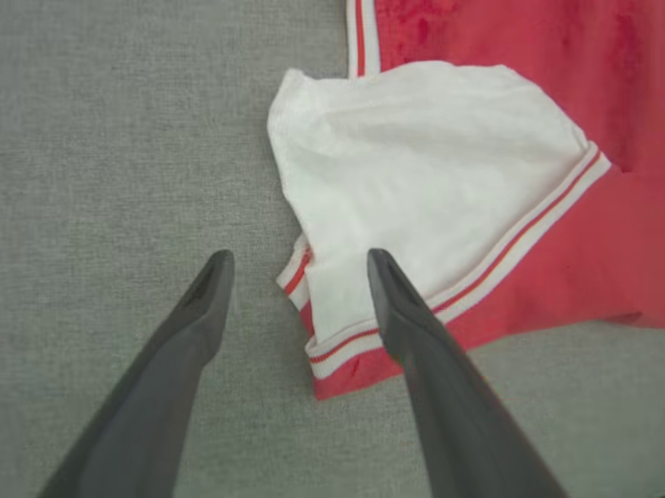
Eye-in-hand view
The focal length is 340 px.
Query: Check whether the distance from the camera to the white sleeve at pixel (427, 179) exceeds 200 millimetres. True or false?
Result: False
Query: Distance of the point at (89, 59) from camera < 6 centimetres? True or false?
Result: False
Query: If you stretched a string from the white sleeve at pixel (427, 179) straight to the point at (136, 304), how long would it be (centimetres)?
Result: Approx. 13.6 centimetres
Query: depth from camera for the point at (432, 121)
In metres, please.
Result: Approx. 0.150 metres
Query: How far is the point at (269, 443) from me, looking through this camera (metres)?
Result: Approx. 0.143 metres
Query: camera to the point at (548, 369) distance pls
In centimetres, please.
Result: Approx. 18.4 centimetres
